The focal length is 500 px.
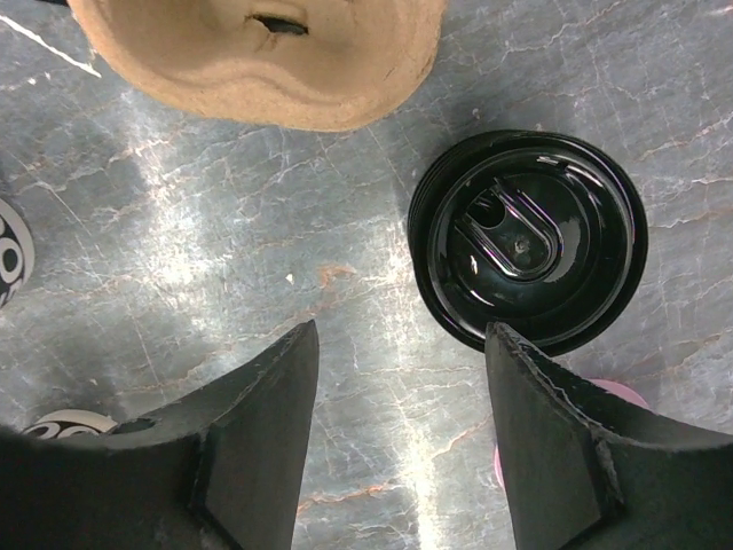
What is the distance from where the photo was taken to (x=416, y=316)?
26.9 cm

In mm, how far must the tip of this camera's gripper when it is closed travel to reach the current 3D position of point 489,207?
77

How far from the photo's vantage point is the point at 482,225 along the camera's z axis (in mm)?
200

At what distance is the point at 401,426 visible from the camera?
296 mm

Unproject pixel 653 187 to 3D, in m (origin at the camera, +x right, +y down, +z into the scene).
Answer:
(0.149, -0.046, 0.245)

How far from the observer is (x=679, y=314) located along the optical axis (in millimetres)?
273

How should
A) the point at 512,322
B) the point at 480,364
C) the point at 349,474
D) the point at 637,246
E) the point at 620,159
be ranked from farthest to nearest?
the point at 349,474 → the point at 480,364 → the point at 620,159 → the point at 512,322 → the point at 637,246

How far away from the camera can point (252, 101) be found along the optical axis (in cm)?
14.8

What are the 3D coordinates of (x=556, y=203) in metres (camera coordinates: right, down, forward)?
(0.077, -0.029, 0.196)

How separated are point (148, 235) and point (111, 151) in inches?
1.62

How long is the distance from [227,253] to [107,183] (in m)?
0.06

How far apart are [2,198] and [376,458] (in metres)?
0.24

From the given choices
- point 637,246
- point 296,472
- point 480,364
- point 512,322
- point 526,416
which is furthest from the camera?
point 480,364

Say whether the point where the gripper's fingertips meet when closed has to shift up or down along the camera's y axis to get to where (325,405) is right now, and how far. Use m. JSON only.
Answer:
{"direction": "down", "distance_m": 0.058}

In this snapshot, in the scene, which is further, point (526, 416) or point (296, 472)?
point (296, 472)

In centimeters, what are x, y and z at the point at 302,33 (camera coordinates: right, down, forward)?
(-2.2, -8.7, 18.0)

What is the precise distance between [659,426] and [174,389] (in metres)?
0.26

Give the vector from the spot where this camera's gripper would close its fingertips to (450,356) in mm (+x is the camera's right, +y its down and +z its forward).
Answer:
(38, 29, 130)

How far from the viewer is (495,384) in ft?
0.43

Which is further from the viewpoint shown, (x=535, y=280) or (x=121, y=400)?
(x=121, y=400)

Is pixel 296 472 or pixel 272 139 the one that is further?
pixel 272 139

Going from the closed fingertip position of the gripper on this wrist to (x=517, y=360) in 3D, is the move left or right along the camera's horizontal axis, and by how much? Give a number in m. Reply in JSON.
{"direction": "right", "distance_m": 0.023}

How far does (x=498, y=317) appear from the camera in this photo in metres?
0.21

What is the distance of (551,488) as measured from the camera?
0.08m

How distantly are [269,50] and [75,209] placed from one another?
142 millimetres

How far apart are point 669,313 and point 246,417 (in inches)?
10.71

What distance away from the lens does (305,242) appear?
0.828ft
